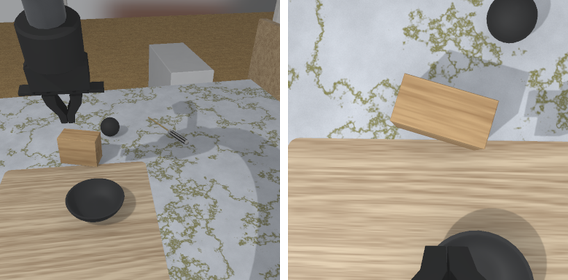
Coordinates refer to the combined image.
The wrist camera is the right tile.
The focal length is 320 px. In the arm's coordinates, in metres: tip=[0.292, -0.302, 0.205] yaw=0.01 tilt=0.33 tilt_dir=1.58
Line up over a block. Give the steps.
Block: pixel (444, 112)
Where the gripper would land: (436, 212)
Error right in the image ≈ 0.003 m
Error up in the image ≈ 0.084 m
Image right, in the arm's axes = (cos(yaw), sin(yaw)) = (cos(0.01), sin(0.01)) = (1.000, 0.010)
Image up, in the arm's axes = (-sin(yaw), cos(yaw)) = (-0.010, 1.000)
Move = error right · image right + error up · image up = 0.003 · (1.000, 0.010) + 0.084 · (-0.010, 1.000) = (0.002, 0.084) m
Target = tip + move = (0.292, -0.302) + (0.002, 0.084) = (0.294, -0.218) m
Distance to move = √(0.002² + 0.084²) = 0.084 m
Lined up before moving (within 0.02 m)? 0.084 ≥ 0.02, so no
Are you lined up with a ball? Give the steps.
Ball: pixel (512, 16)
Where the gripper would land: (436, 212)
Error right in the image ≈ 0.058 m
Error up in the image ≈ 0.164 m
Image right, in the arm's axes = (cos(yaw), sin(yaw)) = (cos(0.01), sin(0.01)) = (1.000, 0.010)
Image up, in the arm's axes = (-sin(yaw), cos(yaw)) = (-0.010, 1.000)
Move = error right · image right + error up · image up = 0.058 · (1.000, 0.010) + 0.164 · (-0.010, 1.000) = (0.056, 0.165) m
Target = tip + move = (0.292, -0.302) + (0.056, 0.165) = (0.348, -0.137) m
Distance to move = √(0.056² + 0.165²) = 0.174 m
Lined up (within 0.02 m)? 0.174 ≥ 0.02, so no
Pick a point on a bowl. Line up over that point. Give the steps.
Bowl: pixel (498, 263)
Where the gripper would land: (436, 212)
Error right in the image ≈ 0.055 m
Error up in the image ≈ -0.043 m
Image right, in the arm's axes = (cos(yaw), sin(yaw)) = (cos(0.01), sin(0.01)) = (1.000, 0.010)
Image up, in the arm's axes = (-sin(yaw), cos(yaw)) = (-0.010, 1.000)
Move = error right · image right + error up · image up = 0.055 · (1.000, 0.010) + (-0.043) · (-0.010, 1.000) = (0.055, -0.042) m
Target = tip + move = (0.292, -0.302) + (0.055, -0.042) = (0.347, -0.344) m
Distance to move = √(0.055² + (-0.042)²) = 0.069 m
Lined up before moving (within 0.02 m)? 0.069 ≥ 0.02, so no
